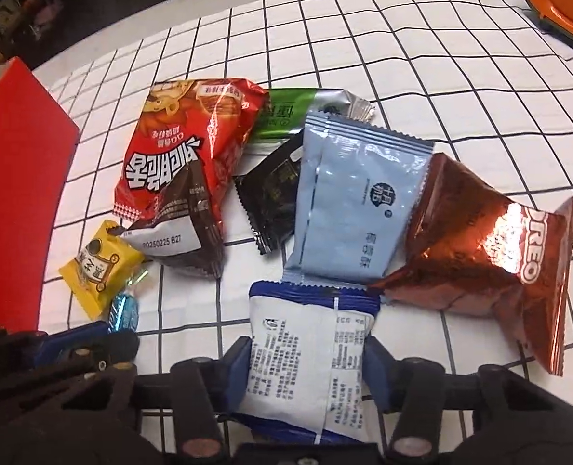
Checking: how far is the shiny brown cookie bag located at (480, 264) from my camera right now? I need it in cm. 12.5
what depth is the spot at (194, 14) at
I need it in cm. 37.2
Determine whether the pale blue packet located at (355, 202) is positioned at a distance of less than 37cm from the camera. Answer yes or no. Yes.
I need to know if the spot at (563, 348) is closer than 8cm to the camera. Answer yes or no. No.
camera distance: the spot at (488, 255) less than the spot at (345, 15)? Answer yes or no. Yes.
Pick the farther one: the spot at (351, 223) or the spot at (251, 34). spot at (251, 34)
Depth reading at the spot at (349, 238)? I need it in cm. 16.3
